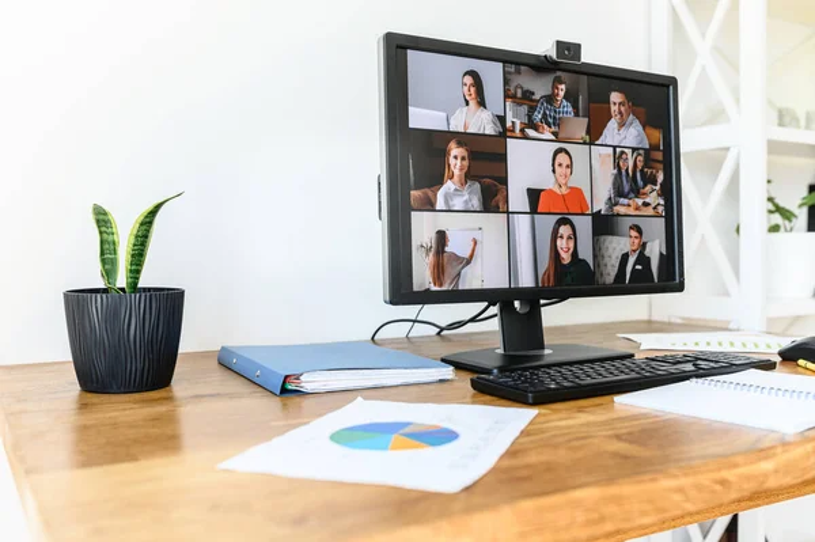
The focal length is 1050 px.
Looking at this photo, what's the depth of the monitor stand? around 5.2 ft
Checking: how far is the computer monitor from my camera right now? around 5.0 ft
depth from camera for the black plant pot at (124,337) around 4.4 ft
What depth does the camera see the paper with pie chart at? around 3.5 ft
